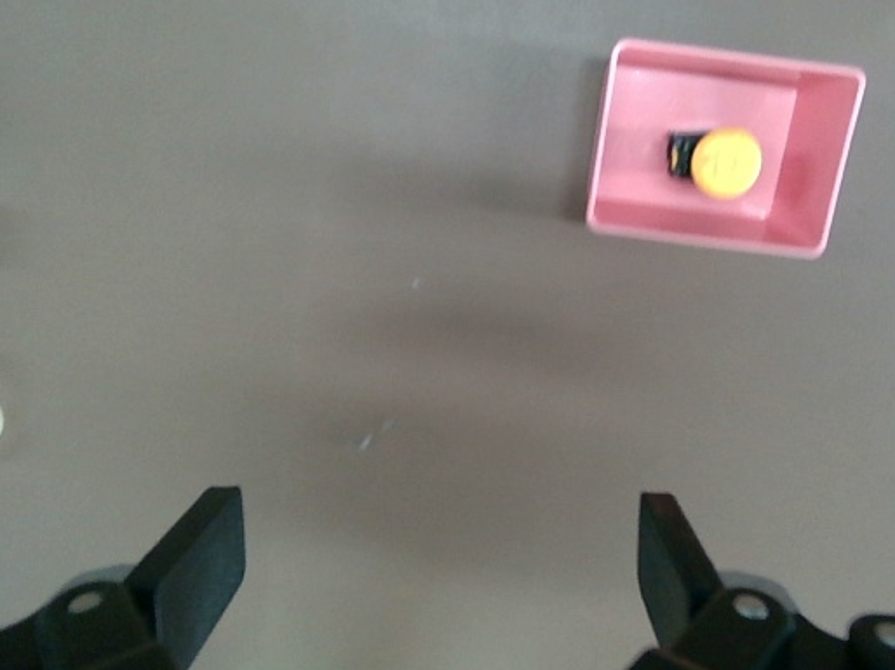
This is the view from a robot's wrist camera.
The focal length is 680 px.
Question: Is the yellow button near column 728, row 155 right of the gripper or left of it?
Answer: Right.

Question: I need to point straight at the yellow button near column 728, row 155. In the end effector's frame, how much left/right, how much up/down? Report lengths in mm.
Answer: Right: 145 mm / up: 95 mm.

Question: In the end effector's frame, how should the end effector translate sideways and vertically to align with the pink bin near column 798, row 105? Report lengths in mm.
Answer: Right: 216 mm / up: 131 mm.

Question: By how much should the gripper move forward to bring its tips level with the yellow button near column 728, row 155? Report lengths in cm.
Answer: 22.4 cm.

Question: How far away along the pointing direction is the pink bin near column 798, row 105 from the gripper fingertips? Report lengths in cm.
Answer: 29.4 cm.

